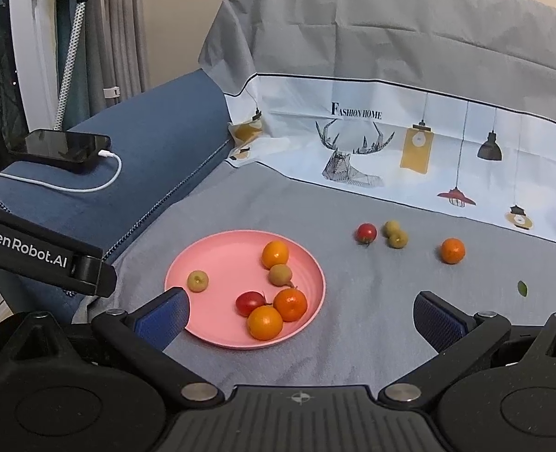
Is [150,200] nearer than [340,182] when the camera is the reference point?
Yes

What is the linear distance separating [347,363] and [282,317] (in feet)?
0.291

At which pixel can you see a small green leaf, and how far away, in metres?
(522, 288), 0.415 metres

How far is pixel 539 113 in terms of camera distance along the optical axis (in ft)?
1.879

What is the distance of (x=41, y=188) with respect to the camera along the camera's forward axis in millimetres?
345

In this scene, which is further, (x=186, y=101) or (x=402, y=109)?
(x=402, y=109)

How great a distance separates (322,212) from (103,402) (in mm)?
541

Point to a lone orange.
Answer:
[452, 250]

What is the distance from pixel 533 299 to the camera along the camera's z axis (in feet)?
1.295

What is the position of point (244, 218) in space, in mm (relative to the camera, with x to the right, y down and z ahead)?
(-53, -12, 558)

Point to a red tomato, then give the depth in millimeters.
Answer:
[250, 303], 387 millimeters

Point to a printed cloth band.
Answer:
(421,151)

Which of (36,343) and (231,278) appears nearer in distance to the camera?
(36,343)

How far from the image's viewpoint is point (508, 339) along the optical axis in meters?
0.074

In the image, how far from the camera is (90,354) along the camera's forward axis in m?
0.080

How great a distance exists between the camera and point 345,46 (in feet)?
2.169

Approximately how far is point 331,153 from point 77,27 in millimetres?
699

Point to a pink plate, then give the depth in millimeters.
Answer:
[218, 259], 470 millimeters

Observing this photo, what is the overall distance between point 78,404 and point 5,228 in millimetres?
82

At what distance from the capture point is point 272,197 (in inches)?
23.95

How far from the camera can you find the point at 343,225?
1.809ft

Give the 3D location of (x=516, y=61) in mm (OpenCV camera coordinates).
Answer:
(512, -354, 556)

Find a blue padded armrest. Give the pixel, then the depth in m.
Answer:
(158, 160), 0.511 m
